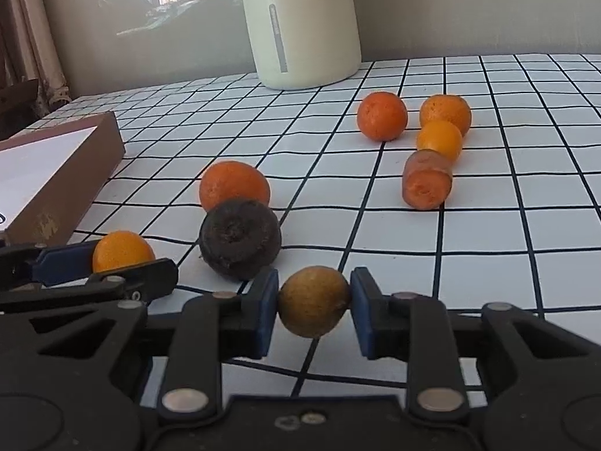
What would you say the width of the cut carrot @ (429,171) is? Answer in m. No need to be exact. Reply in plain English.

Edge to edge, the cut carrot @ (429,171) spans 0.03 m.

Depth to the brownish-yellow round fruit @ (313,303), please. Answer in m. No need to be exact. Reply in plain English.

The z-distance from the camera to the brownish-yellow round fruit @ (313,303) is 0.12 m.

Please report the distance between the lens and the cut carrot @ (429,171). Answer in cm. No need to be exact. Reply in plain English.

The camera sees the cut carrot @ (429,171) at a depth of 23 cm.

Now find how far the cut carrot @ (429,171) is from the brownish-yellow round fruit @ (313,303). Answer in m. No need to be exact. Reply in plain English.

The brownish-yellow round fruit @ (313,303) and the cut carrot @ (429,171) are 0.13 m apart.

